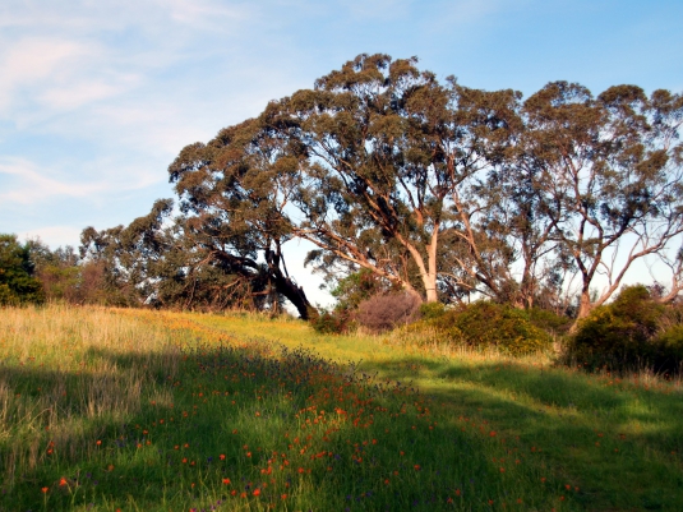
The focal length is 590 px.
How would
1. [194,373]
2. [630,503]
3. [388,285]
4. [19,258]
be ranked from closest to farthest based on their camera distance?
[630,503] < [194,373] < [19,258] < [388,285]

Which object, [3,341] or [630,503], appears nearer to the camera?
[630,503]

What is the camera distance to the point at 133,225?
32484 mm

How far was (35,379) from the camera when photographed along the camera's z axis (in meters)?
7.40

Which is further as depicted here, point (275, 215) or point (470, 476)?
point (275, 215)

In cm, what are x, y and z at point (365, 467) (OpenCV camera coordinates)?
(21, 189, 524)

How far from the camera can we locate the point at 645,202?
29.1m

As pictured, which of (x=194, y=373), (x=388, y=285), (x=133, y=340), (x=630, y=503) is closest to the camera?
(x=630, y=503)

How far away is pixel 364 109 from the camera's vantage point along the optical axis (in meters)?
32.1

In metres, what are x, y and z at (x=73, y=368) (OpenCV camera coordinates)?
(-3.85, 1.61, 8.35)

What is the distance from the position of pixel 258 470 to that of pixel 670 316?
12.7 meters

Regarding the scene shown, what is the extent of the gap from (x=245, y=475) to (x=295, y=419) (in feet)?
5.26

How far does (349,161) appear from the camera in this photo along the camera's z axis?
32140 millimetres

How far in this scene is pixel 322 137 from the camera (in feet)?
102

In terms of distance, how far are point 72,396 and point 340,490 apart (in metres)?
3.78

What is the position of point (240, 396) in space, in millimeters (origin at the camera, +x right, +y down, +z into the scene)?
(-1290, 1794, 7483)

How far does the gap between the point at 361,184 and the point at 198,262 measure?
10.00 metres

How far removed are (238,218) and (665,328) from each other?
21.8 m

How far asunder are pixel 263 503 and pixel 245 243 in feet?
94.0

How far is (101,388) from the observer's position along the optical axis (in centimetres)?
691

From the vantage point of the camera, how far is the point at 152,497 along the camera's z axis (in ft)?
14.9

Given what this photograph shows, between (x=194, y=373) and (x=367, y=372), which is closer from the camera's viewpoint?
(x=194, y=373)

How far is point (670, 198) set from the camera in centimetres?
2909
